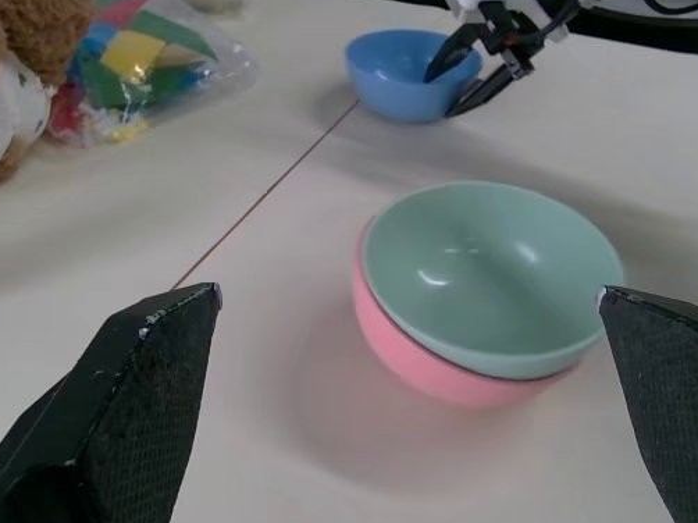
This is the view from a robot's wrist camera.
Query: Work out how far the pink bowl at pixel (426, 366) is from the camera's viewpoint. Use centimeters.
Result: approximately 24.6 centimeters
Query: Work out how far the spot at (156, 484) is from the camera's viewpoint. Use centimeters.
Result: approximately 7.2 centimeters
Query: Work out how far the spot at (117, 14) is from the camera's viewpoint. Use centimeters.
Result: approximately 49.3 centimeters
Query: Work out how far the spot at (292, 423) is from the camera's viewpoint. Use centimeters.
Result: approximately 27.2 centimeters
